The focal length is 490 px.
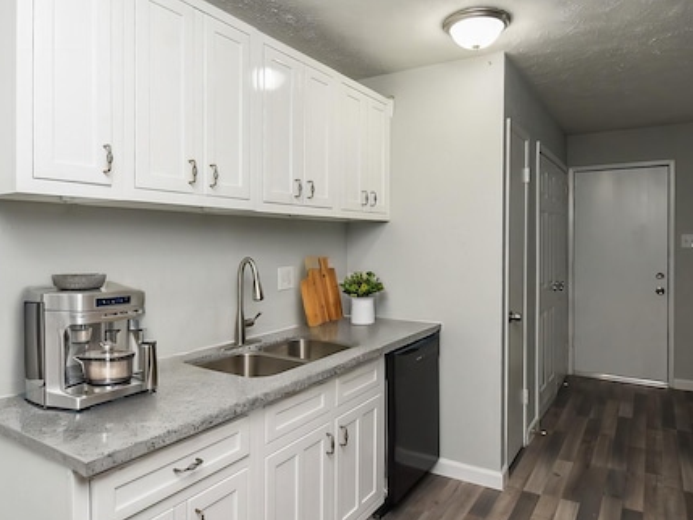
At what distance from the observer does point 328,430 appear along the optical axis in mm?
1979

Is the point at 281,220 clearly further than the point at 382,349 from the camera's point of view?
Yes

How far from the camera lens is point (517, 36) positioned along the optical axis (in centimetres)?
249

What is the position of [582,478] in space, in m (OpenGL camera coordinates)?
(1.37, -1.26, -2.77)

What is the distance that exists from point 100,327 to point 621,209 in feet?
14.9

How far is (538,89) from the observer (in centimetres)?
335

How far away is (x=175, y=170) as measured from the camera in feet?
5.66

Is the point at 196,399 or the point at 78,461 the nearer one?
the point at 78,461

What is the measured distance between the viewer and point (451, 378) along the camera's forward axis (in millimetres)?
2845

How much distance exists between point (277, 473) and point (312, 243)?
4.87 ft

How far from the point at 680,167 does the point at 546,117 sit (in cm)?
152

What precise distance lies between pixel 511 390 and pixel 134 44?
2.55m

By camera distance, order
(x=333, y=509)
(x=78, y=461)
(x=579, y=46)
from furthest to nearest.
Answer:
(x=579, y=46)
(x=333, y=509)
(x=78, y=461)

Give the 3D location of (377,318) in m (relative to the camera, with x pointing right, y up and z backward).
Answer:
(0.20, -0.37, -3.07)

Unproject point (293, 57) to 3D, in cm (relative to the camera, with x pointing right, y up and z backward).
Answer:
(-24, 92, -224)

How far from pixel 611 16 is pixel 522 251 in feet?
4.43

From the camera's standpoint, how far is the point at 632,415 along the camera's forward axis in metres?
3.72

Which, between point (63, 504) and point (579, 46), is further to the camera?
point (579, 46)

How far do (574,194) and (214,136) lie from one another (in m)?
4.01

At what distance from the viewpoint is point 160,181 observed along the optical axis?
168 centimetres

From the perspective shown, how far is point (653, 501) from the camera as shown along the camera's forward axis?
250cm

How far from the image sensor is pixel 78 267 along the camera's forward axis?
5.86 ft

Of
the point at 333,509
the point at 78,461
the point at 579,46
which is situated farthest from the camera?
the point at 579,46
